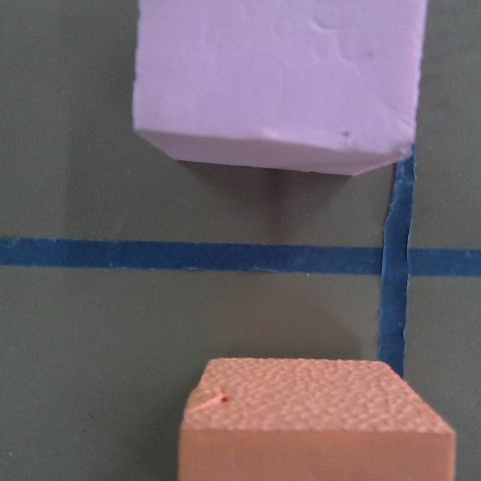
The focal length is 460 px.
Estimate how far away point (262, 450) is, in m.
0.096
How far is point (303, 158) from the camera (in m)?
0.125
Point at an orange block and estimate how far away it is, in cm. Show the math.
Pixel: (267, 420)
Edge pixels: (183, 419), (441, 419)
Apparent size = 441 − 183 = 258 px
True size ≈ 5.7 cm
Depth = focal length × true size / apparent size = 460 × 5.7 / 258 = 10.2 cm
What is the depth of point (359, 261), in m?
0.162
